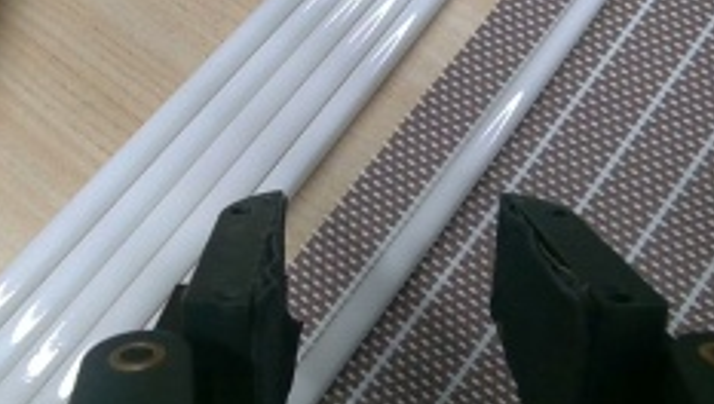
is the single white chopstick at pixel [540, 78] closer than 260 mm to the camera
Yes.
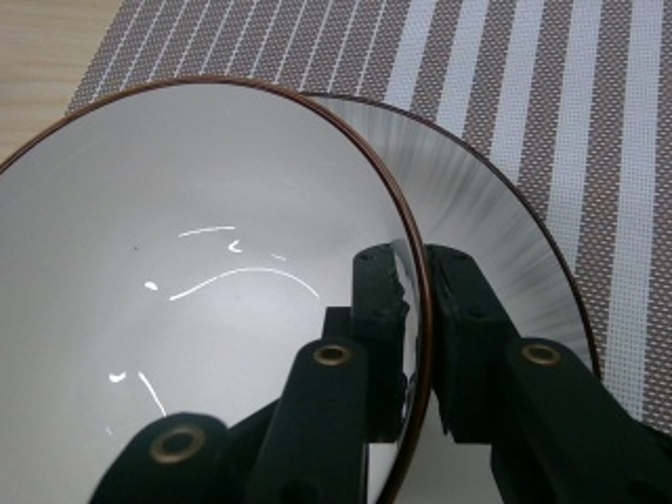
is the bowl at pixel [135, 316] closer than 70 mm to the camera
No.
